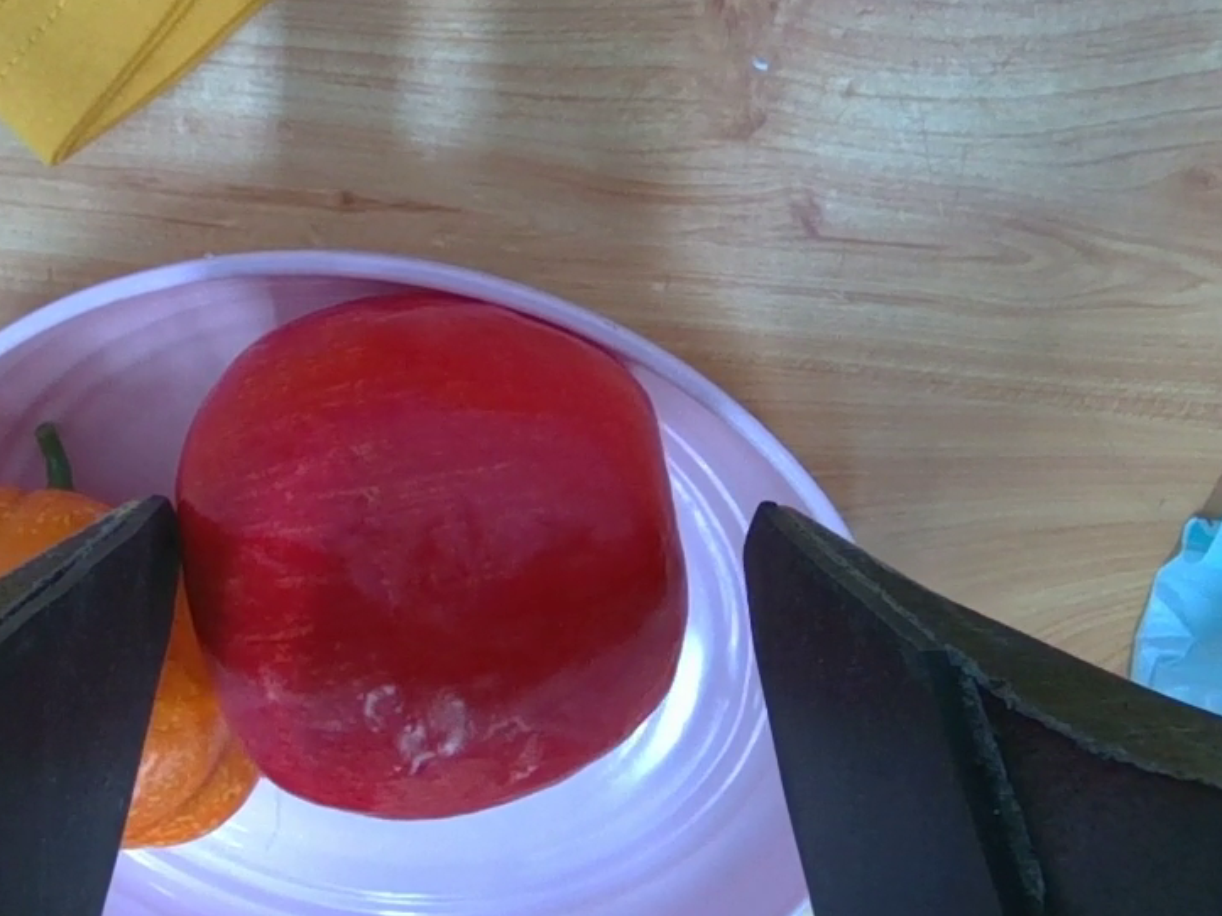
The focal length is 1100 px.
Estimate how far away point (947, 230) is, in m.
0.18
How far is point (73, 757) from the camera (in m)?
0.11
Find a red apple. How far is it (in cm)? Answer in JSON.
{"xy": [431, 556], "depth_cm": 13.6}
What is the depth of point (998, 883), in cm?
7.9
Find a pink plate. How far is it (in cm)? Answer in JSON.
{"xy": [621, 883], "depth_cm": 24.9}
